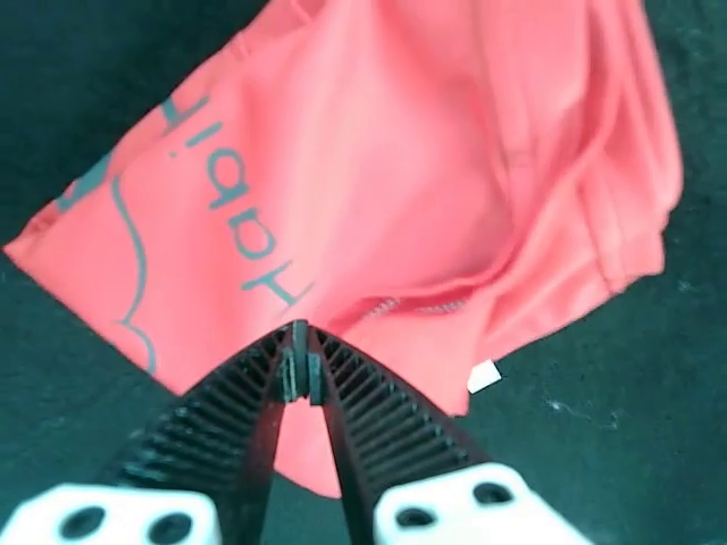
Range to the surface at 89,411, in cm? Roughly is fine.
23 centimeters
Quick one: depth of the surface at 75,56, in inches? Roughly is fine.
7 inches
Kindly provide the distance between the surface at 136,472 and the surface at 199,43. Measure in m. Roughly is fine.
0.14 meters
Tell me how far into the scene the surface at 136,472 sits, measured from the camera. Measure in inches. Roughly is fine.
3 inches
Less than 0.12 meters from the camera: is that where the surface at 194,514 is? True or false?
true
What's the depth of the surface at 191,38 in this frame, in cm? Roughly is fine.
17 centimeters
